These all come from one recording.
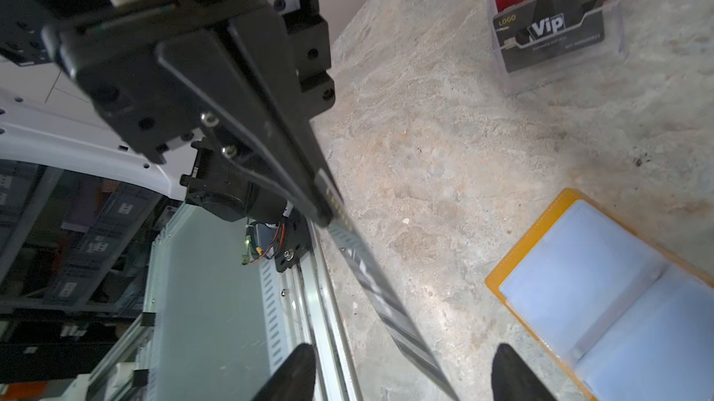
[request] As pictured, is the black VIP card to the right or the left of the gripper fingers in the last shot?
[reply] right
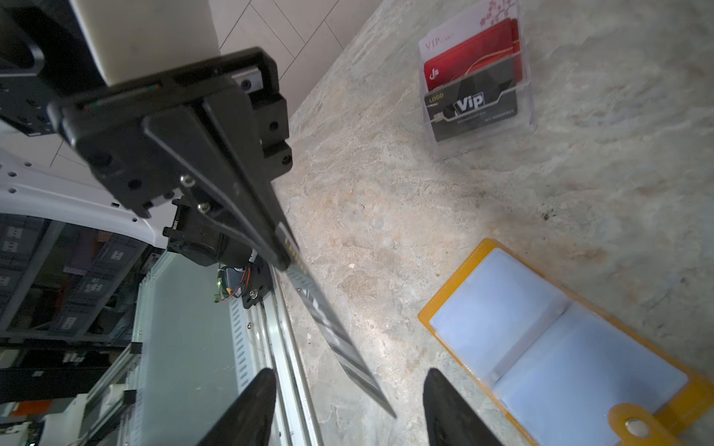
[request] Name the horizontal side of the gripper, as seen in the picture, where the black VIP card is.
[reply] right
